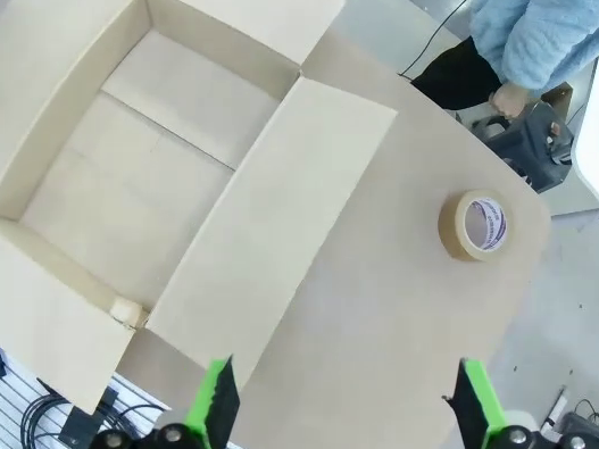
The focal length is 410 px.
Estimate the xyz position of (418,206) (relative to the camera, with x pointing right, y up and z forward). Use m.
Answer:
(0.177, 0.029, 0.588)

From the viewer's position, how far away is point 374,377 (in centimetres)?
54.5

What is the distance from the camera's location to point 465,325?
1.903ft

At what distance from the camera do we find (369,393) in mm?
542

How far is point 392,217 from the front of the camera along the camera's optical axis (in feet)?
1.896

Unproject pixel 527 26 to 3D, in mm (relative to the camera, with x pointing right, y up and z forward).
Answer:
(421, 384, 618)

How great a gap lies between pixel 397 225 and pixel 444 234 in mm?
75

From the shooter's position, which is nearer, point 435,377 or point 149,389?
point 149,389

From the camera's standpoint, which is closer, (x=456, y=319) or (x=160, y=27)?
(x=160, y=27)

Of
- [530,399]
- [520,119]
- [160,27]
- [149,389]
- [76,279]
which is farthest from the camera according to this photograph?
[530,399]

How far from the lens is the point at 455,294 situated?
1.912 ft

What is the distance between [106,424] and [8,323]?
31.2cm

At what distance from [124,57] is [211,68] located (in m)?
0.137

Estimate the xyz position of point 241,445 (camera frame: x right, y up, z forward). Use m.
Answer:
(-0.085, -0.304, 0.502)

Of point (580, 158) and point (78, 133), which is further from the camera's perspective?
point (580, 158)

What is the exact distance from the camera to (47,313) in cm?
38.3

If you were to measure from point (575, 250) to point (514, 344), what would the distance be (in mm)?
626

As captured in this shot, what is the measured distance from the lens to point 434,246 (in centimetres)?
58.6

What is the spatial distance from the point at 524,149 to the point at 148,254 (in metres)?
1.228

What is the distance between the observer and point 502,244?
0.555 metres

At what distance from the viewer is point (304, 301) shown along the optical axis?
0.541m

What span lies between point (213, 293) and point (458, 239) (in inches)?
13.51

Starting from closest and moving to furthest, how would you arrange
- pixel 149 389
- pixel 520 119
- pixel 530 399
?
pixel 149 389, pixel 520 119, pixel 530 399
